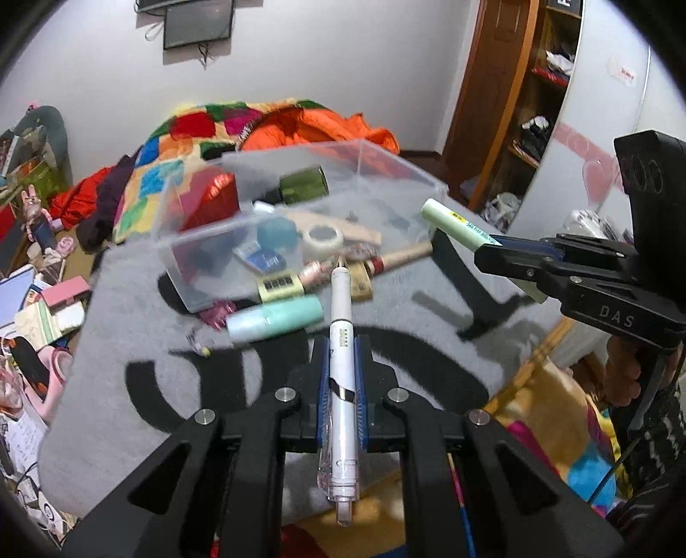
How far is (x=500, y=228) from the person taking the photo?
1355 millimetres

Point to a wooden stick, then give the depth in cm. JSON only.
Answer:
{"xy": [407, 255], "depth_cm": 25.2}

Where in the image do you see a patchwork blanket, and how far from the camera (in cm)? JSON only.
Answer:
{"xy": [180, 142], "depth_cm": 58.2}

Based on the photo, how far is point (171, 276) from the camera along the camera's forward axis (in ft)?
0.531

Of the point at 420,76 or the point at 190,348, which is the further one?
the point at 420,76

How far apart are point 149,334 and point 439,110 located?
2610mm

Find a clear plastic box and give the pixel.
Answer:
(206, 253)

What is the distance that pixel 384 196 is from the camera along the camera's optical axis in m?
0.205

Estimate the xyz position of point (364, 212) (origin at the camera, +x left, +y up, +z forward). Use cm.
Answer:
(-1.7, 5.2, 20.7)

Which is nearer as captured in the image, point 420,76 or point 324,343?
point 324,343

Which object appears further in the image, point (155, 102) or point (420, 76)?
point (420, 76)

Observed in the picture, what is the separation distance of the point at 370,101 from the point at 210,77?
1177 mm

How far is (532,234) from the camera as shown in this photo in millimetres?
1102

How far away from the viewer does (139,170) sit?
51.7cm

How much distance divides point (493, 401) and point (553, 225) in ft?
4.173

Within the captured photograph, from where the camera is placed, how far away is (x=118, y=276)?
0.676 feet

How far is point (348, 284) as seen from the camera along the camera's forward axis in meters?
0.153

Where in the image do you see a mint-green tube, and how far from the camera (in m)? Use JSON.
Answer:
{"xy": [274, 320], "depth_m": 0.180}

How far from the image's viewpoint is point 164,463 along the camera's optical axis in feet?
0.143

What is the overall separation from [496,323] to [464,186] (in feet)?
6.085

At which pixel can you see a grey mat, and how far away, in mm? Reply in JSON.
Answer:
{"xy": [128, 309], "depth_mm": 182}

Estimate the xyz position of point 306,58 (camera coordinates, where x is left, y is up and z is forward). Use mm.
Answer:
(236, 1406, 1252)
